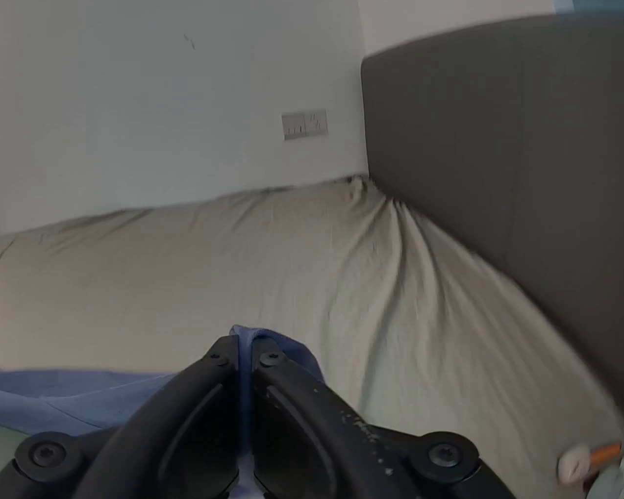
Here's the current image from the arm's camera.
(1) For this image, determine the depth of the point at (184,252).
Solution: 68.7 cm
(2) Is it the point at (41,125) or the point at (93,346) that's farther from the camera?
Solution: the point at (41,125)
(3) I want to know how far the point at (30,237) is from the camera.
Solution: 80.7 cm
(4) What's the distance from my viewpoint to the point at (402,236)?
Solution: 69.7 cm
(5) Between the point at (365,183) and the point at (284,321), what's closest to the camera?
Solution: the point at (284,321)
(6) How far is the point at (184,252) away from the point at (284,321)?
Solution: 38.1 cm
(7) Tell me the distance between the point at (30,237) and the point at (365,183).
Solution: 152.3 cm
